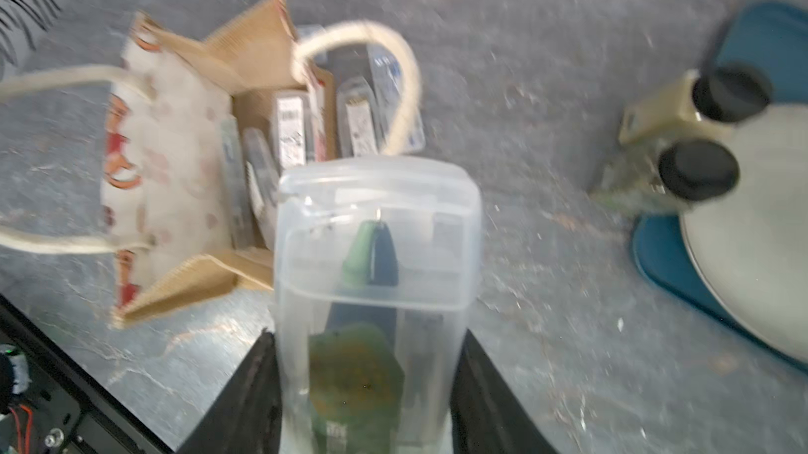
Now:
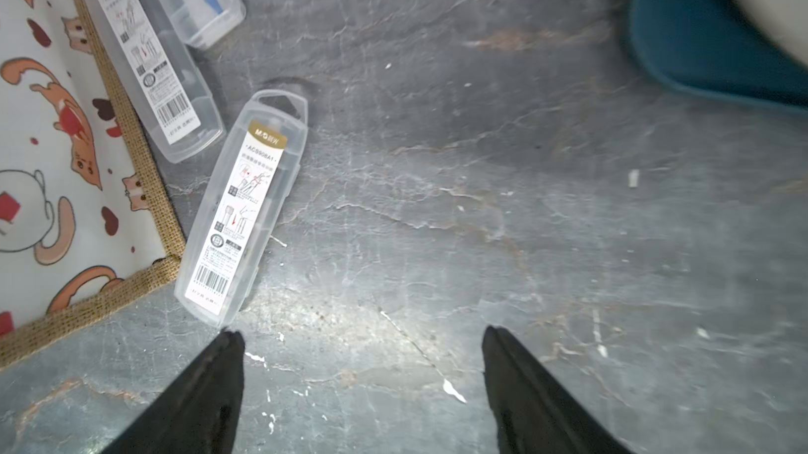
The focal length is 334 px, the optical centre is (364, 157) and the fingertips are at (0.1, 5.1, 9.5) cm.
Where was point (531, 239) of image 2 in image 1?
[555, 339]
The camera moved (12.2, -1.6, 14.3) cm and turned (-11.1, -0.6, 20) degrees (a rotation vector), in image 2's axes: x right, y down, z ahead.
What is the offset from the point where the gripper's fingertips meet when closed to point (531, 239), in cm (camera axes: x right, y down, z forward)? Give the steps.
In image 1: (555, 339)
Lens distortion: small, but non-square pixels can throw off triangulation
Depth ~ 18.7 cm
Right of the camera ~ 9.4 cm
Down from the camera ~ 4.3 cm
Offset = (right, down, depth) - fingertips = (9.4, 4.3, 18.7) - (0.1, 5.1, 9.5) = (9.3, -0.8, 9.2) cm
Between the fingers? no
